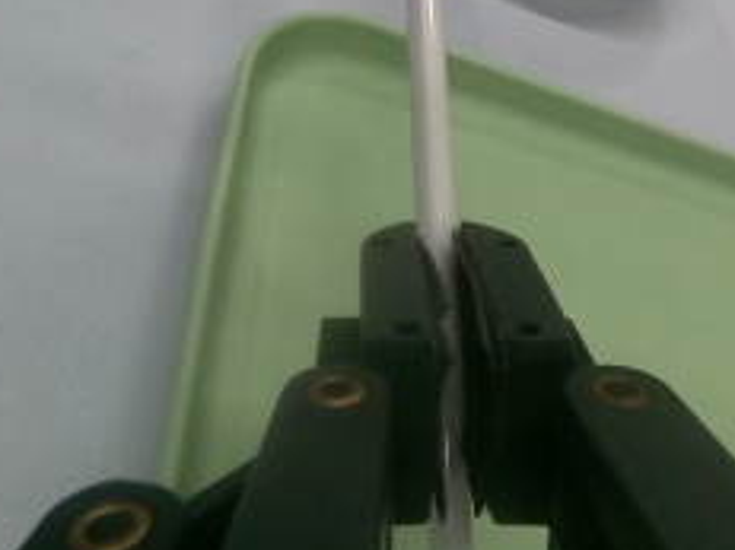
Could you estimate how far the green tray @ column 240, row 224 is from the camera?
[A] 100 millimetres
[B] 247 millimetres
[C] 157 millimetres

[C] 157 millimetres

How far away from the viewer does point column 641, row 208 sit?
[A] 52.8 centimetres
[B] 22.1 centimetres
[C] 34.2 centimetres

[B] 22.1 centimetres

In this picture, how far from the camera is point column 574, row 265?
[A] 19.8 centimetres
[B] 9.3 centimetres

[A] 19.8 centimetres

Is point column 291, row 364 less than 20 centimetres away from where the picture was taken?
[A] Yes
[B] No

[A] Yes

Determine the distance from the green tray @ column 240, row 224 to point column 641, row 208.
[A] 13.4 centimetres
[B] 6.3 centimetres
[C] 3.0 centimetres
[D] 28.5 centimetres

[A] 13.4 centimetres

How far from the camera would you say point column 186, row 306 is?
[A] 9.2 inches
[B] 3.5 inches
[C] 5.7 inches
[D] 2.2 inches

[C] 5.7 inches

